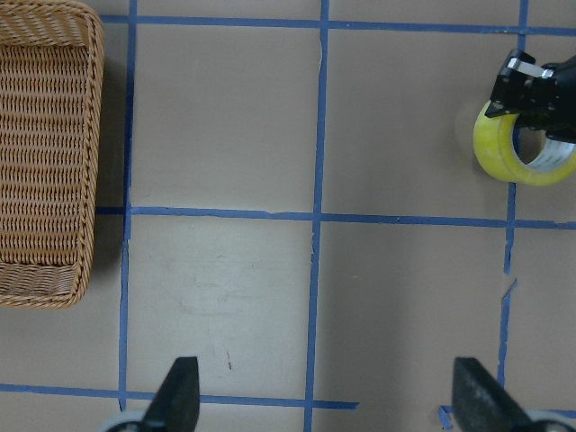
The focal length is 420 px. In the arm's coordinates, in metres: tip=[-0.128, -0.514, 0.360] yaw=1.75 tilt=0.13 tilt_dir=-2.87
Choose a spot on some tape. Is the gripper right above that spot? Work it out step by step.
Tape: at (553, 166)
Spot straight below the gripper: (306, 267)
Offset right in the picture ≈ 0.277 m
Offset up in the picture ≈ 0.114 m
Picture right, in the arm's axes = (cos(yaw), sin(yaw)) = (cos(1.75), sin(1.75)) = (-0.178, 0.984)
Picture up, in the arm's axes = (-sin(yaw), cos(yaw)) = (-0.984, -0.178)
Move = offset right * picture right + offset up * picture up = 0.277 * (-0.178, 0.984) + 0.114 * (-0.984, -0.178) = (-0.161, 0.252) m
Target = tip + move = (-0.128, -0.514) + (-0.161, 0.252) = (-0.289, -0.262) m
Length of the move = sqrt((-0.161)^2 + 0.252^2) = 0.299 m
Lined up (within 0.02 m)? 0.299 >= 0.02, so no
